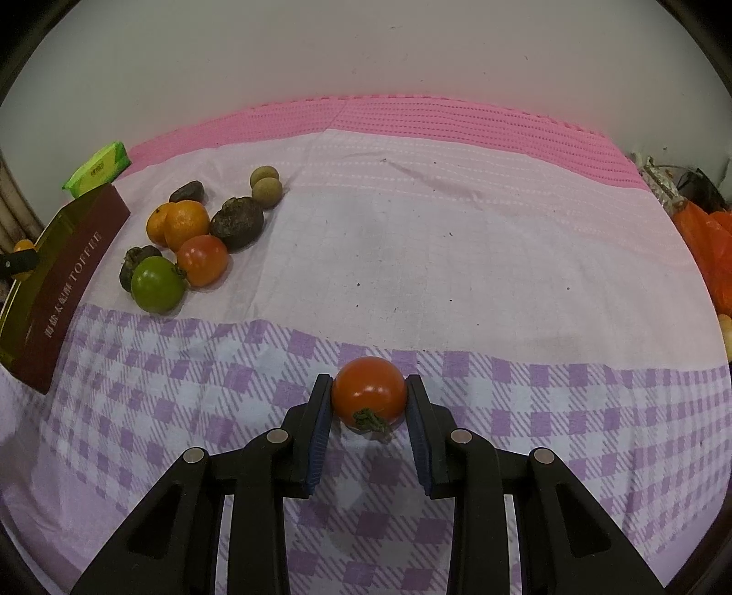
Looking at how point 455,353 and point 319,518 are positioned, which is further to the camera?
point 455,353

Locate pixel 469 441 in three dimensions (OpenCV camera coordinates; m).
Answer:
(0.031, 0.040, 0.074)

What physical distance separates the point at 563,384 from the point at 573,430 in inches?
1.00

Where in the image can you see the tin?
(63, 279)

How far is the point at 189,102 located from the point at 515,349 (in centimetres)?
59.3

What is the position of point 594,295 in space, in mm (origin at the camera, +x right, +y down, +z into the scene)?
(153, -9, 143)

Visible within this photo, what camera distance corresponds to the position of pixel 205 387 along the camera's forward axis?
0.398 ft

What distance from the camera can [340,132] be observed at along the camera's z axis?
0.255 metres

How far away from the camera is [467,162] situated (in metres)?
0.220

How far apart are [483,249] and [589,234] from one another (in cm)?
11.6

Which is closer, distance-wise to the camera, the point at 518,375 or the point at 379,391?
the point at 379,391

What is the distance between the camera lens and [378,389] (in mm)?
102

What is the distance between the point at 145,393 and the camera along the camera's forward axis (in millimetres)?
120

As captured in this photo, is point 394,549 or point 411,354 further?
point 411,354

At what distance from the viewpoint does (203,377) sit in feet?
0.411

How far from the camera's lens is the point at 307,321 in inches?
5.62

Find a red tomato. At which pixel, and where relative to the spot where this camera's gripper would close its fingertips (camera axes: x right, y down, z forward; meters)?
(368, 396), offset (0.000, -0.005, -0.029)

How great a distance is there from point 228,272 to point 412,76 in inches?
14.78

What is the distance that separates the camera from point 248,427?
111 mm

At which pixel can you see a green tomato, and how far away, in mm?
(158,284), 134 mm
